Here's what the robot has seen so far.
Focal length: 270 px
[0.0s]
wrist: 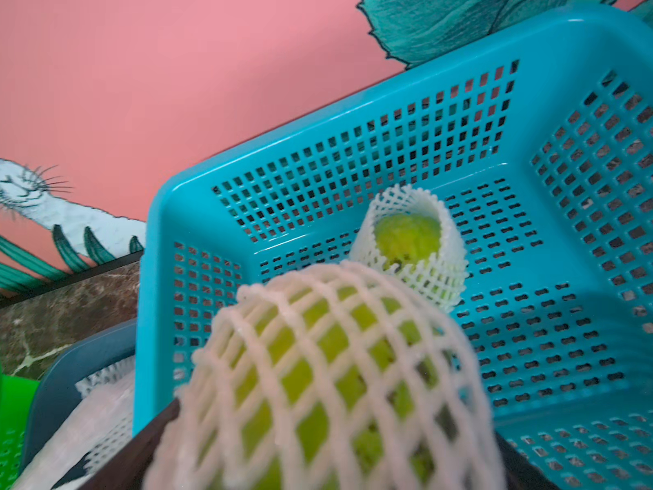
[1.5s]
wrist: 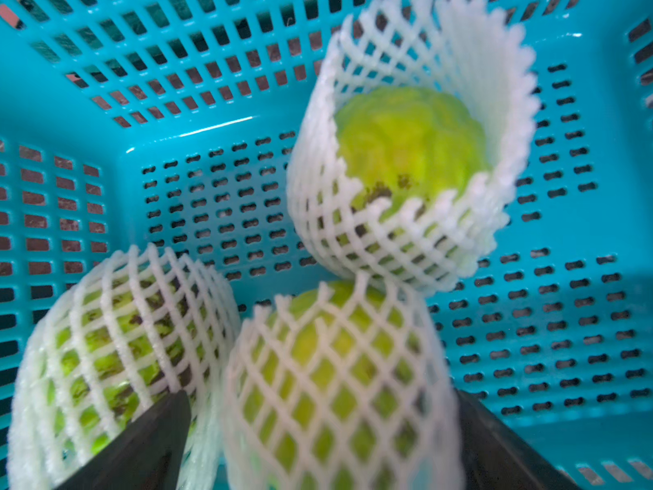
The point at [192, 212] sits 6.6 inches from the camera.
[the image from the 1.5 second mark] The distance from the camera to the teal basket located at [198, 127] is 6.7 inches.
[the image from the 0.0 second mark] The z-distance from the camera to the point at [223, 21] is 7.2 inches.
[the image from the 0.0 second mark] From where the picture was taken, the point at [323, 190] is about 10.1 inches away.
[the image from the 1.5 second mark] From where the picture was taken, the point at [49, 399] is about 3.4 inches away.
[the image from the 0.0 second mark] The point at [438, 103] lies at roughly 8.3 inches from the camera.
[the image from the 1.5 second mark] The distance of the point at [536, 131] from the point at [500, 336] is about 4.1 inches.
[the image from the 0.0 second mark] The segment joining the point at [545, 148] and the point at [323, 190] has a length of 7.5 inches.
